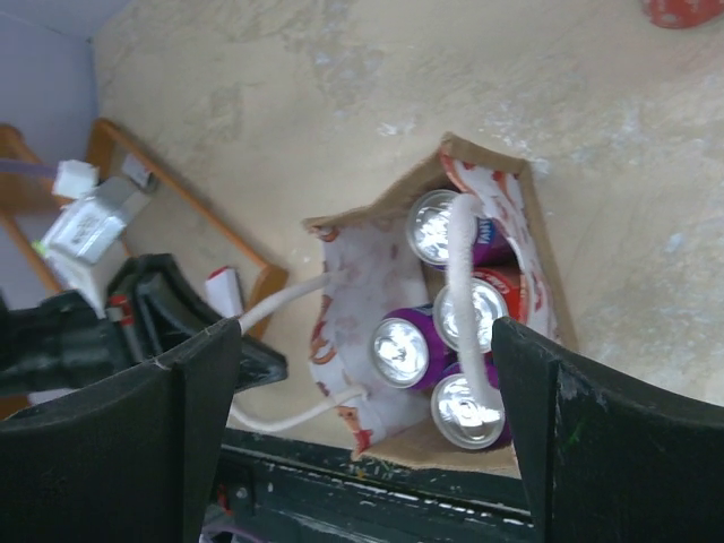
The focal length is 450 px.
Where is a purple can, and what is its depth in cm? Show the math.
Pixel: (411, 356)
Edges: (392, 313), (426, 387)
Apparent size = sqrt((426 - 392)**2 + (387 - 313)**2) = 81 px
True size ~ 6.1 cm
Distance = focal length * true size / apparent size = 450 * 6.1 / 81 = 33.9 cm
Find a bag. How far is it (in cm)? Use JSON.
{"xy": [373, 276], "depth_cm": 41.5}
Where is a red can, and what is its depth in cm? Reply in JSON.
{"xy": [670, 19], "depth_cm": 31.1}
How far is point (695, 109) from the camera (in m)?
0.324
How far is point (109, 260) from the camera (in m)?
0.261
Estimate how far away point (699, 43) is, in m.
0.320
